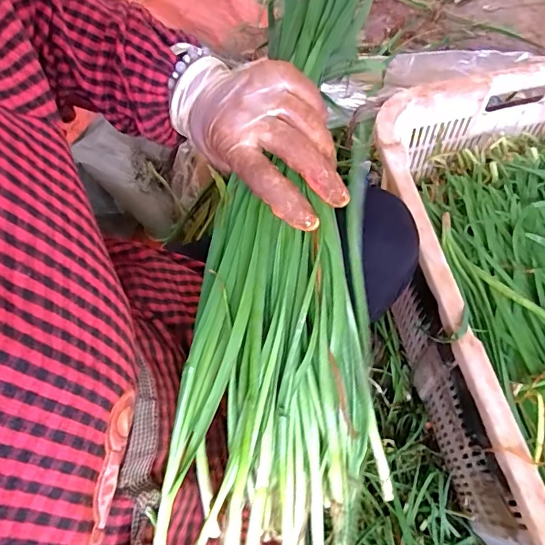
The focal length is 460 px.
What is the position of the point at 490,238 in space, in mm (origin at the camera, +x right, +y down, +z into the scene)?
(288, -44, 590)

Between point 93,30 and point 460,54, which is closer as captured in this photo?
point 93,30

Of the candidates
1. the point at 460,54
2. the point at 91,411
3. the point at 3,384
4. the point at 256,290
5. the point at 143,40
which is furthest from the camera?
the point at 460,54

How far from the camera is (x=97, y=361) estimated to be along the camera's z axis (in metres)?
0.233

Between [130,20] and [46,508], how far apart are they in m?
0.326

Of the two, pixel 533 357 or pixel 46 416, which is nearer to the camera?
pixel 46 416

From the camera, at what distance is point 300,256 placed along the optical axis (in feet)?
1.041

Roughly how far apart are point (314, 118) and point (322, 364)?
0.548ft

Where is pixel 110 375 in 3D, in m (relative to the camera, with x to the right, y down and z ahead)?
(-0.084, 0.053, 0.241)

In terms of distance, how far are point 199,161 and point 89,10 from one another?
1.641 feet

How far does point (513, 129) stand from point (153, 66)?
596 millimetres

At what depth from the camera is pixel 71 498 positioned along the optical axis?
0.209 meters

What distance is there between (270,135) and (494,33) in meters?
1.181

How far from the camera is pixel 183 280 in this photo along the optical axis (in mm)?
424

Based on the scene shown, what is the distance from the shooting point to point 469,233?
0.616m

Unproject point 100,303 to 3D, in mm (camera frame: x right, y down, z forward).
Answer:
(-92, 17, 249)

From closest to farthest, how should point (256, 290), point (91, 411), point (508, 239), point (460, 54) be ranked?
point (91, 411) < point (256, 290) < point (508, 239) < point (460, 54)

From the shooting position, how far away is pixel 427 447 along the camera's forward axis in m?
0.713

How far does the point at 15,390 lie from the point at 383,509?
0.612m

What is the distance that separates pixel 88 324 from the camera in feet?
0.771

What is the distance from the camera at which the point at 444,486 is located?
0.657 meters

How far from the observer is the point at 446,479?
656 millimetres

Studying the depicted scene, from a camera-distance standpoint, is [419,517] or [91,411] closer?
[91,411]
